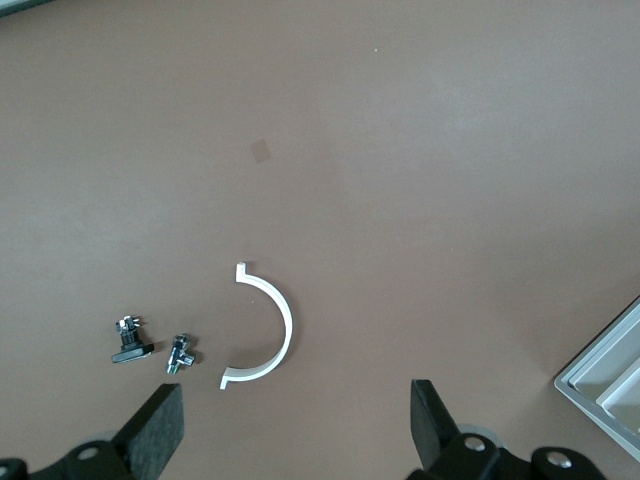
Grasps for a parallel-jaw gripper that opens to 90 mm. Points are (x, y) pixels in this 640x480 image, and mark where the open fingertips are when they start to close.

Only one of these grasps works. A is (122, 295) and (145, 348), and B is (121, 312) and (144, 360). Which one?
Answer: B

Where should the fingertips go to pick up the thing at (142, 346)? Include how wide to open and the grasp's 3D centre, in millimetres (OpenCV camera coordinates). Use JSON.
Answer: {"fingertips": [[117, 311], [141, 363]], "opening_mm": 90, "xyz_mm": [-298, 144, 593]}

